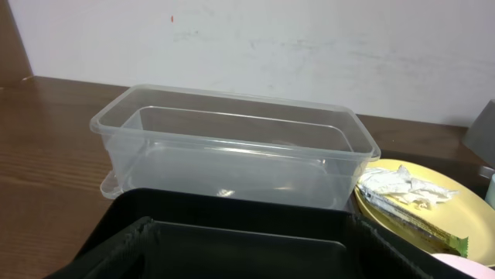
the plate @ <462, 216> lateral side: right
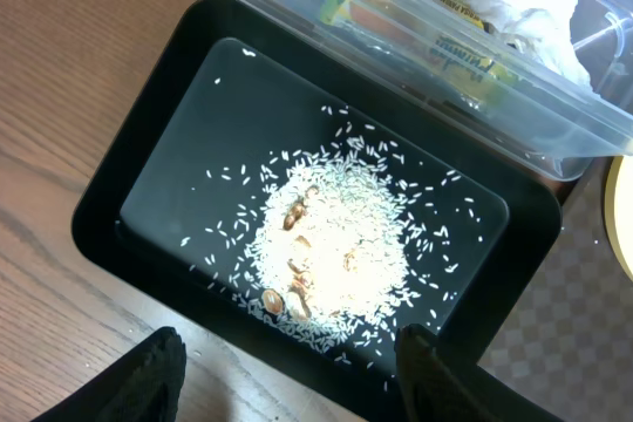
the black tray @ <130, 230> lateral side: left
